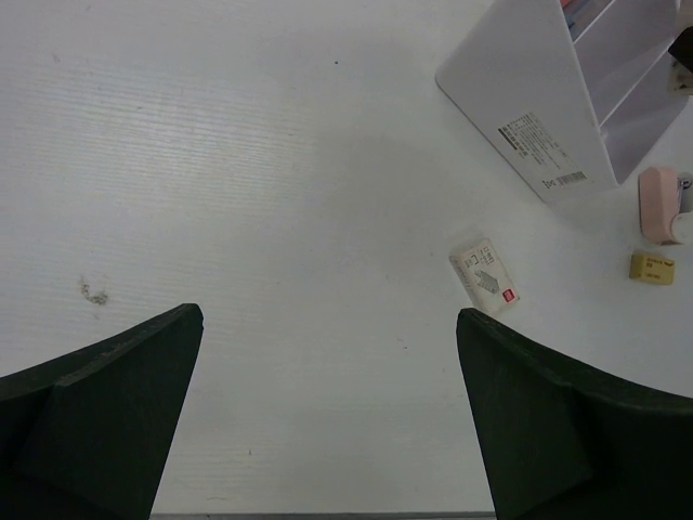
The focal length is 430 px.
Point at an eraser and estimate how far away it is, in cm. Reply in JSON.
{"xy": [478, 264], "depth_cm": 31.2}
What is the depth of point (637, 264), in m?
0.35
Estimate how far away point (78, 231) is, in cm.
27.0
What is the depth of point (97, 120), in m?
0.28
